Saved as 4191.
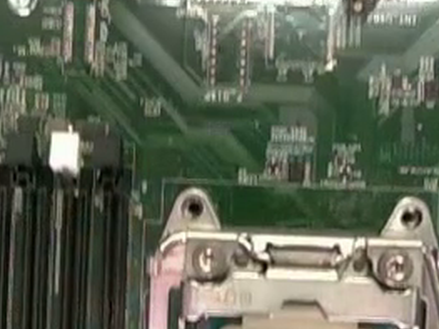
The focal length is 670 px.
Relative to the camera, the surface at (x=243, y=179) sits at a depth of 7 inches.
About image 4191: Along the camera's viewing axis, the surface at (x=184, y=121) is 7 inches out.
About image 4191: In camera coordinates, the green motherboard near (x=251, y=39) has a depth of 7 inches.
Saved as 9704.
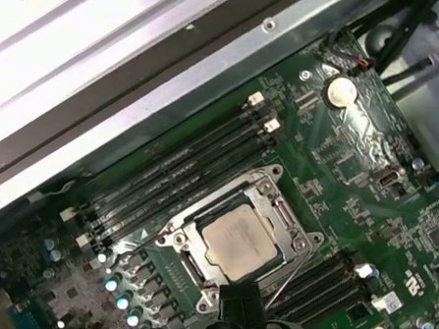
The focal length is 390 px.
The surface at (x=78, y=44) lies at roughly 11 inches from the camera.
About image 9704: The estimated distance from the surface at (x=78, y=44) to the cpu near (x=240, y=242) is 7 inches.
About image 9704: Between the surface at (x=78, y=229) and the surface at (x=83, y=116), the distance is 6 inches.
